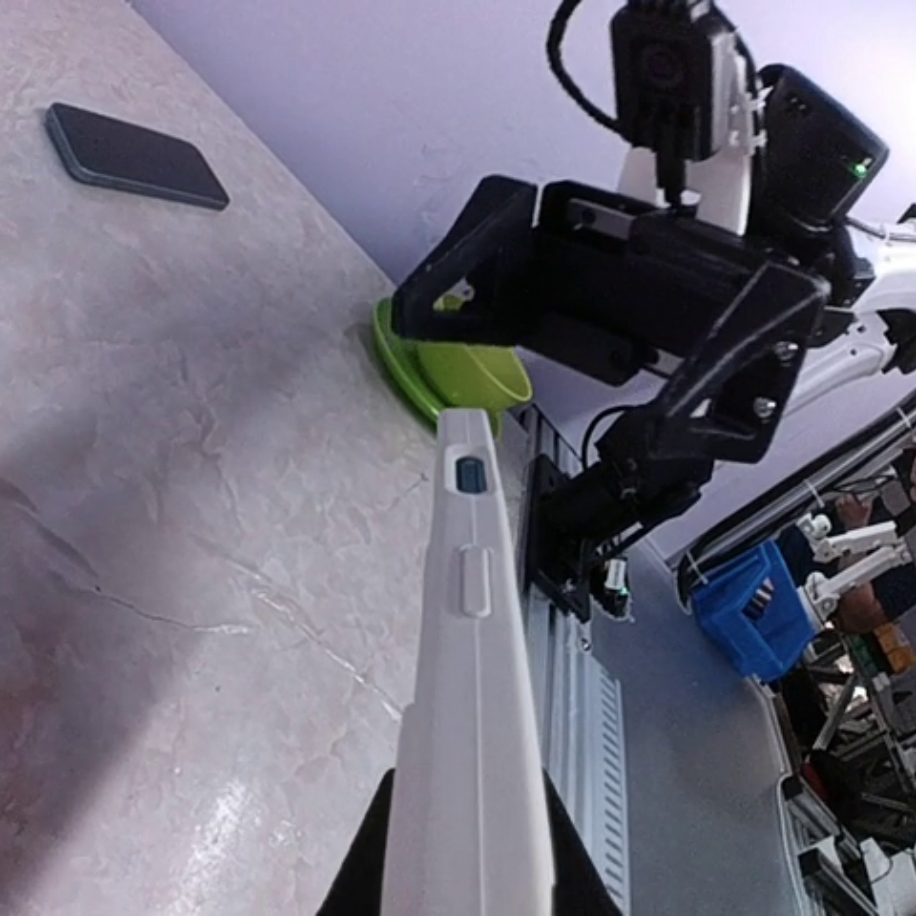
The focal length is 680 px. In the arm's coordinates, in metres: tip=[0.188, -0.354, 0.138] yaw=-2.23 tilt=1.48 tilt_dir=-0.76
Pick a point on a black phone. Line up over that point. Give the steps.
Black phone: pixel (115, 153)
Spot straight below the gripper: (119, 909)
Error right in the picture ≈ -0.184 m
Error up in the picture ≈ 0.355 m
Picture right, in the arm's axes = (cos(yaw), sin(yaw)) = (cos(-2.23), sin(-2.23)) = (-0.612, -0.790)
Picture up, in the arm's axes = (-sin(yaw), cos(yaw)) = (0.790, -0.612)
Move = error right × picture right + error up × picture up = -0.184 × (-0.612, -0.790) + 0.355 × (0.790, -0.612) = (0.393, -0.072) m
Goal = tip + move = (0.188, -0.354) + (0.393, -0.072) = (0.581, -0.426) m
Distance to move = √(0.393² + (-0.072)²) = 0.400 m
Lined up already (within 0.02 m)? 0.400 ≥ 0.02, so no
